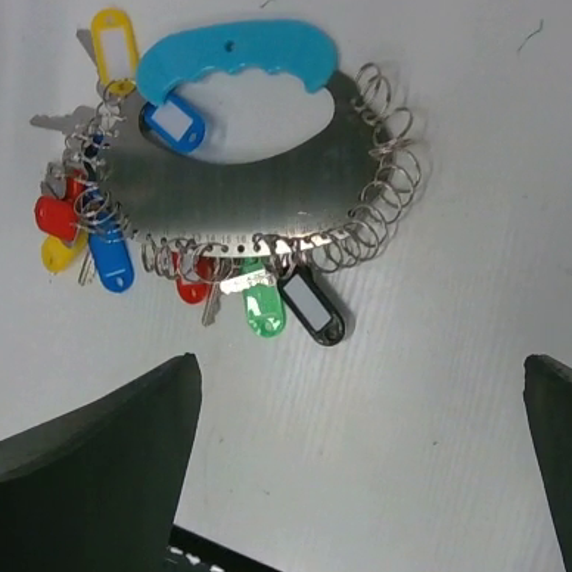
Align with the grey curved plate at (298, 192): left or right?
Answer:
left
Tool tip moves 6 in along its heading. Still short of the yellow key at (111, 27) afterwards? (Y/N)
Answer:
Y
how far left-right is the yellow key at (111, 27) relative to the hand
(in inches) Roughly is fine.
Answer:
6 in left
